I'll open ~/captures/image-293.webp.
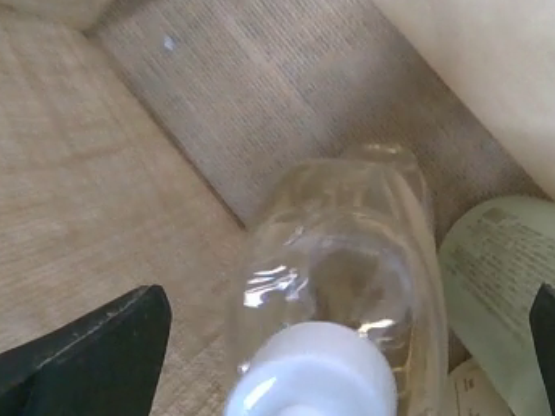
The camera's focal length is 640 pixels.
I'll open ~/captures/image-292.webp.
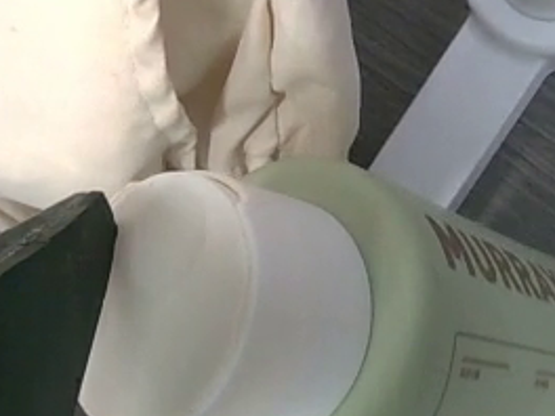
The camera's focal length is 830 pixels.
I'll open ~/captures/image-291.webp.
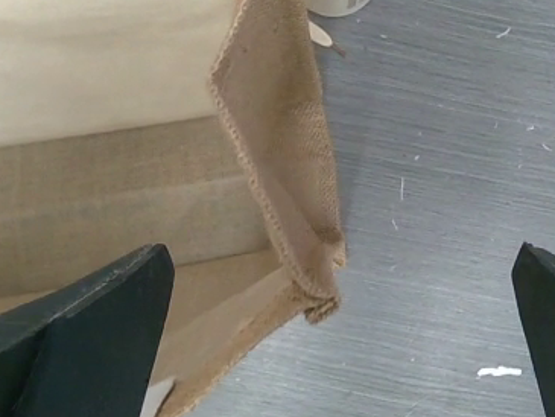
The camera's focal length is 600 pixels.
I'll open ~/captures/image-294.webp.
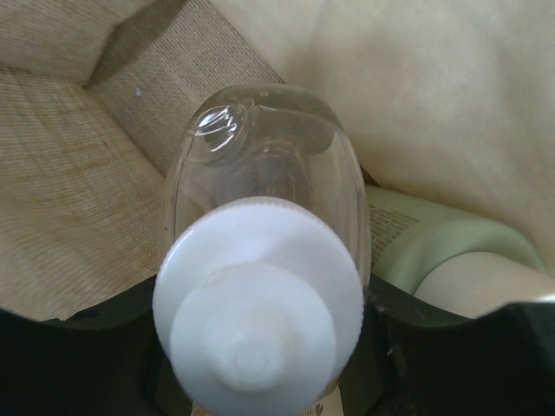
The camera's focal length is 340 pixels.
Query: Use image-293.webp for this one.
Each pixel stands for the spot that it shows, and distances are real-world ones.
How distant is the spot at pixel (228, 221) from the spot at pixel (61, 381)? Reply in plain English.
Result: I'd say 0.189 metres.
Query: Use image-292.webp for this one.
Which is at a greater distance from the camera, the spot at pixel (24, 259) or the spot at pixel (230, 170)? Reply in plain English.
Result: Looks like the spot at pixel (230, 170).
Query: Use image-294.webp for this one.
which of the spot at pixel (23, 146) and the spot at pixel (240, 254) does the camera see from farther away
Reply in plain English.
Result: The spot at pixel (23, 146) is the more distant one.
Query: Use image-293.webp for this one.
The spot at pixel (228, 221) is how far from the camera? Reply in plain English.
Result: It's roughly 0.291 metres from the lens.
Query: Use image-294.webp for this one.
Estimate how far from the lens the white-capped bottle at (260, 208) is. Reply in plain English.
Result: 0.067 metres, roughly.
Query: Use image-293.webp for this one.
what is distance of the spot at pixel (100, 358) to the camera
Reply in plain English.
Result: Depth: 0.118 metres.
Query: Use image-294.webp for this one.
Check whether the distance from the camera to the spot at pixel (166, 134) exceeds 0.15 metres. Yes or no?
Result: Yes.
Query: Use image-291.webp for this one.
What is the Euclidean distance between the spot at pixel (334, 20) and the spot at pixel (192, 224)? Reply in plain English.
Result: 0.178 metres
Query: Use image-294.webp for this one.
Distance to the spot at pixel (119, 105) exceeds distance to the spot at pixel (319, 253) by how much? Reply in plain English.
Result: About 0.166 metres further away.
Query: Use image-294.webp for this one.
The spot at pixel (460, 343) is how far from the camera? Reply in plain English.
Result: That's 0.044 metres.
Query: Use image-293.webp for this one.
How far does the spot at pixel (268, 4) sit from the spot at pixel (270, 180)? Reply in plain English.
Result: Roughly 0.076 metres in a straight line.
